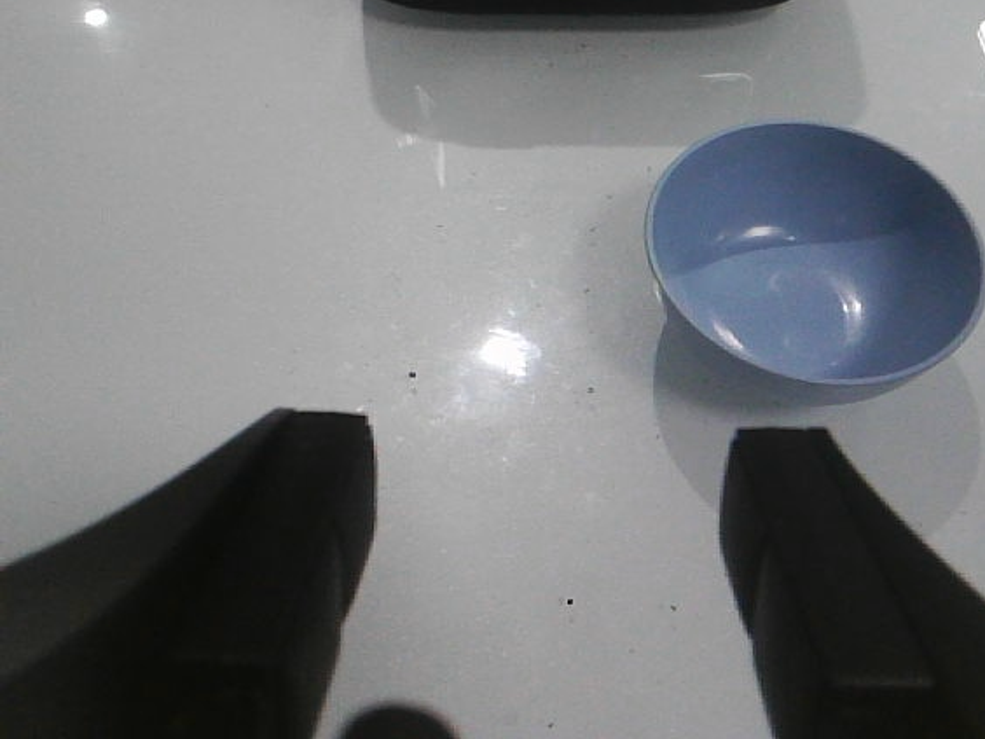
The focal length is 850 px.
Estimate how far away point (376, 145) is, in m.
0.46
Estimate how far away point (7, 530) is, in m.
0.34
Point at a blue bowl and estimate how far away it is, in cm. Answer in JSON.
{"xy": [809, 248], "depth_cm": 40.7}
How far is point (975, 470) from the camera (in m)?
0.35
